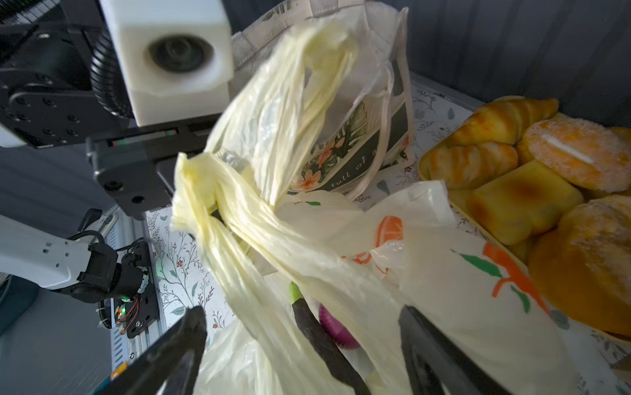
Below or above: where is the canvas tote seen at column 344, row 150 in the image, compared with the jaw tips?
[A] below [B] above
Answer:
[B] above
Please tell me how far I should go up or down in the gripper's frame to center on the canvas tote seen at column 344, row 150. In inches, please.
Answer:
up: 0.1 inches
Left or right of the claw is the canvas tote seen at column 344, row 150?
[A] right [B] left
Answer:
[A] right
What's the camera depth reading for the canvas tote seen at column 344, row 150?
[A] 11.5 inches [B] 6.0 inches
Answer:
[A] 11.5 inches
